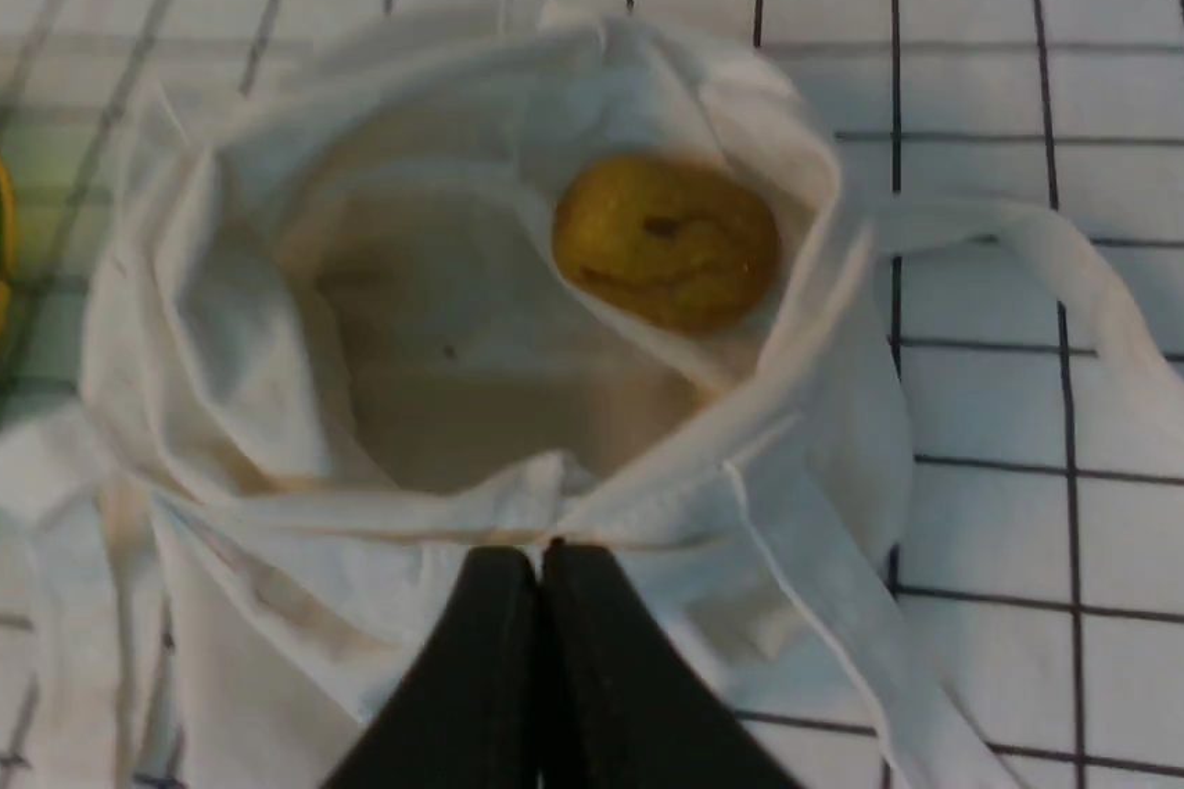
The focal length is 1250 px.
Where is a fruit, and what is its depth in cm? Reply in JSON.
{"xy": [666, 241], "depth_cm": 37.2}
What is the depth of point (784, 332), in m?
0.327
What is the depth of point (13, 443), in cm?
31.5
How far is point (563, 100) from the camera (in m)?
0.413
